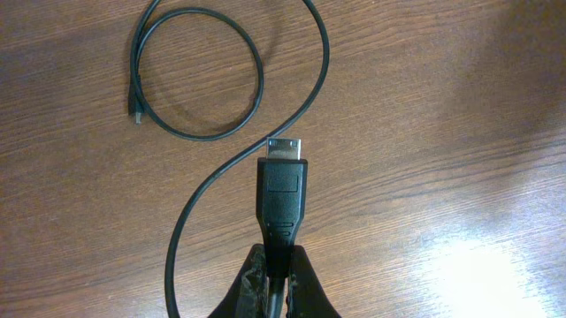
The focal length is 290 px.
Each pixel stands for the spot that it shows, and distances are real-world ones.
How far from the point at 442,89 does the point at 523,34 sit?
104 mm

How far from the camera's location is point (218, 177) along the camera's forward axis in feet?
1.008

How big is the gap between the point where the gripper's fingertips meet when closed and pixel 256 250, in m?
0.014

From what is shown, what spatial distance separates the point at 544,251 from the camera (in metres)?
0.308

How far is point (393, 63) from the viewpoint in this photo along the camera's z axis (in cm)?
30.3

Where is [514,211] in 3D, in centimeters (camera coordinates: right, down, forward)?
(24.8, 5.6, 30.6)

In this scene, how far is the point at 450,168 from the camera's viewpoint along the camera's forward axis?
0.305m

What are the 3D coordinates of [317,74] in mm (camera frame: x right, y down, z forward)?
(36, -90, 304)

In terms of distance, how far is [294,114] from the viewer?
0.993 feet

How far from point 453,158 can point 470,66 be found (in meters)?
0.099

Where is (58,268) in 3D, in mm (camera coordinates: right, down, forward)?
(-247, 119, 312)

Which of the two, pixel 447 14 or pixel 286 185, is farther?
pixel 447 14

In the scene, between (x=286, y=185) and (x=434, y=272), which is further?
(x=434, y=272)

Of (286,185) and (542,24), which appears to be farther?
(542,24)

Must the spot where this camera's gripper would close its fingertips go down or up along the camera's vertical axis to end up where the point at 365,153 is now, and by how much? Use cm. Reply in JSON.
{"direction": "up", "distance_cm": 4.0}

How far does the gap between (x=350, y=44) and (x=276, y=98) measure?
9.7cm

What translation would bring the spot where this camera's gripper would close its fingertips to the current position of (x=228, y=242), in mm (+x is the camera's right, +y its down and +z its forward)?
(-59, 56, 214)

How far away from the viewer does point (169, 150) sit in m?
0.307

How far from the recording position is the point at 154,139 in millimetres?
307

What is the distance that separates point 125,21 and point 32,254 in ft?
0.899

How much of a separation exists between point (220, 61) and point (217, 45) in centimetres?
1.7

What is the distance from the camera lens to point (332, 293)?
310mm

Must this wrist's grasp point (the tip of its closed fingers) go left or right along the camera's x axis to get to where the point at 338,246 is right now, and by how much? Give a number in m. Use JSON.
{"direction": "right", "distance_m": 0.059}

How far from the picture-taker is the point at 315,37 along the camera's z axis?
303mm

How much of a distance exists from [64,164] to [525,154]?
0.498 meters
